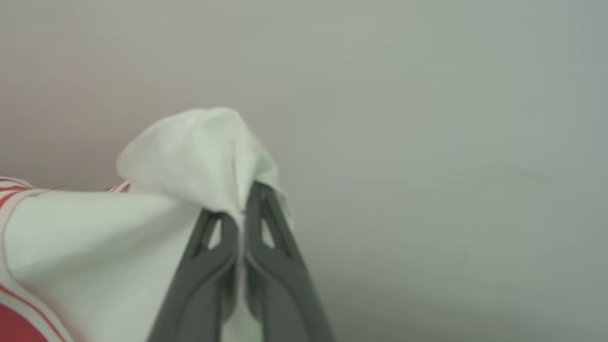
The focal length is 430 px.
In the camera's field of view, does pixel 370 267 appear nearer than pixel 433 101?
No

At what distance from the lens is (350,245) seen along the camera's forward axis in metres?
0.388

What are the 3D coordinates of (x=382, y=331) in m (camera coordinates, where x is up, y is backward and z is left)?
(-0.168, -0.468, -0.081)

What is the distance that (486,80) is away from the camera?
0.285m

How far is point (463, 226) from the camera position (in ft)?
1.201

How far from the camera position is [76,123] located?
31.4cm

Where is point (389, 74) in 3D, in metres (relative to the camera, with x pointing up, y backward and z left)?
(0.062, -0.284, -0.053)

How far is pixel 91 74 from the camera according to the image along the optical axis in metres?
0.287

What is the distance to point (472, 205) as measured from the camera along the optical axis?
351mm

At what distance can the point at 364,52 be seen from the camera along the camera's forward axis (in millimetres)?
275

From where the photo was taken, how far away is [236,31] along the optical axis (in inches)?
10.52

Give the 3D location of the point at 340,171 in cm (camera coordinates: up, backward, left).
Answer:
(0.0, -33.5, -2.7)

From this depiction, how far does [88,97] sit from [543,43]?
0.301m

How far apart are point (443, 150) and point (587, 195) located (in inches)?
4.49

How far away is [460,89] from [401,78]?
0.124 feet

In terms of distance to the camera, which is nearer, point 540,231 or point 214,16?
point 214,16

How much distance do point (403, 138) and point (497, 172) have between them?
0.073 meters

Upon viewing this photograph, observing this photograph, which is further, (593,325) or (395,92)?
(593,325)

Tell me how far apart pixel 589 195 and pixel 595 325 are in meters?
0.175

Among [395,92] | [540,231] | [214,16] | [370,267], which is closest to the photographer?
[214,16]

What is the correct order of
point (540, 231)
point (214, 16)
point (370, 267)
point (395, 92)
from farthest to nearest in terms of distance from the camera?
point (370, 267) > point (540, 231) > point (395, 92) > point (214, 16)

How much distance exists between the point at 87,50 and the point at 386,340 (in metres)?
0.411

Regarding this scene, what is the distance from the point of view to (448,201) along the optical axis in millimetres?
349
